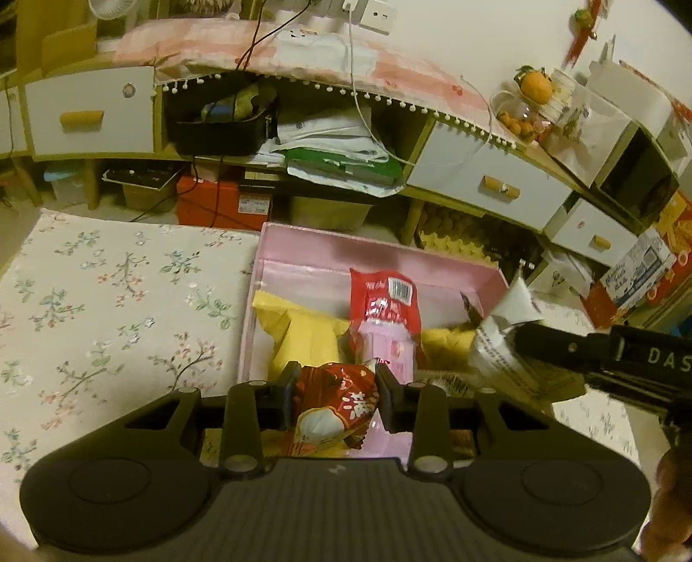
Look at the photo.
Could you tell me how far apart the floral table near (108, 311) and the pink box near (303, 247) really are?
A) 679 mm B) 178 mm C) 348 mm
B)
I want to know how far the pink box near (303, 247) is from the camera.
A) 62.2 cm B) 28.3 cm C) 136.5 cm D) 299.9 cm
B)
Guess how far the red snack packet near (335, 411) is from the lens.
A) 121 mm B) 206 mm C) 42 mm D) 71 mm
A)
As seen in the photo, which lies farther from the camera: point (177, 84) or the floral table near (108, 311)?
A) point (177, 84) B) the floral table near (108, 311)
A)
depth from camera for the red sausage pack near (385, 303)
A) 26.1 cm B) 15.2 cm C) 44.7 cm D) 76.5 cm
A)
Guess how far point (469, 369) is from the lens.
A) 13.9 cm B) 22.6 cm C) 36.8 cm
B)
